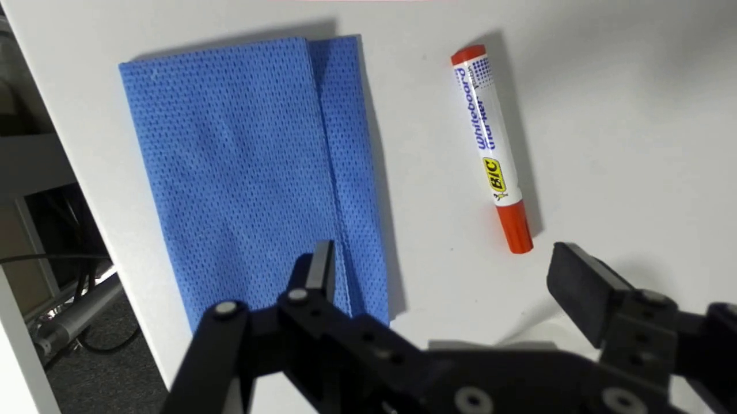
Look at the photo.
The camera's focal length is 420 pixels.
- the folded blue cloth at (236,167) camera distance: 10.0 in
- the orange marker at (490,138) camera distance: 10.0 in
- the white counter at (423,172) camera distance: 10.8 in
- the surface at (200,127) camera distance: 9.6 in
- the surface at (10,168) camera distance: 20.8 in
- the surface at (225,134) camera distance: 9.7 in
